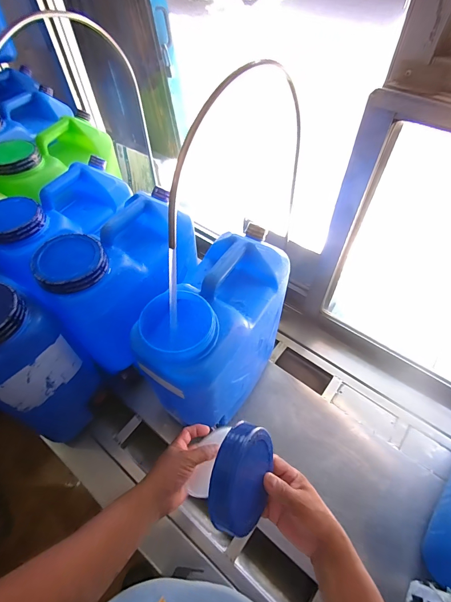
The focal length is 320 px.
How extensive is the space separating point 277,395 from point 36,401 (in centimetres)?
55.0

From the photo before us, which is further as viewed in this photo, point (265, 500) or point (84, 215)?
point (84, 215)

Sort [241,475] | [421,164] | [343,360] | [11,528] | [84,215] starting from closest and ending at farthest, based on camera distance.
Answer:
1. [241,475]
2. [84,215]
3. [343,360]
4. [421,164]
5. [11,528]

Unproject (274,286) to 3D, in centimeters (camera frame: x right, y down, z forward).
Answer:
(9.0, -2.7, 58.7)

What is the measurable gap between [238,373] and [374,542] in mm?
477

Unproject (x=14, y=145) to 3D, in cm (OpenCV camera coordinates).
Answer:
(-54.1, -39.7, 81.4)

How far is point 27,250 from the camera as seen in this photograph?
0.624 meters

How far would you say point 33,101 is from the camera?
979 mm

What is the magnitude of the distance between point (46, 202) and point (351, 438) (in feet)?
2.915

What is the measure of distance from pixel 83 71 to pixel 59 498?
5.428 feet

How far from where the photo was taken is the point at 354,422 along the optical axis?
79.8 cm

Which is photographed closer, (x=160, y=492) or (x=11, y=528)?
(x=160, y=492)

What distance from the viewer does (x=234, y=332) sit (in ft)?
1.654

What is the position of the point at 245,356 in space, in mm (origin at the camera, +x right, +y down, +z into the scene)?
(35, 98, 560)

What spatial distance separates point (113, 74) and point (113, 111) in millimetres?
170

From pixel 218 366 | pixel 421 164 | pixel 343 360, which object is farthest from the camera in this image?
pixel 421 164

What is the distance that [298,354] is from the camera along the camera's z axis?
921mm

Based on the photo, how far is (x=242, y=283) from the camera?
0.571 meters

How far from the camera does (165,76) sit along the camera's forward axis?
4.329ft

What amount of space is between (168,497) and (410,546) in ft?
1.799

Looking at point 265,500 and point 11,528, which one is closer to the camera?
point 265,500

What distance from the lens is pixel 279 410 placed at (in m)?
0.813

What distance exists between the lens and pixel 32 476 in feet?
4.433
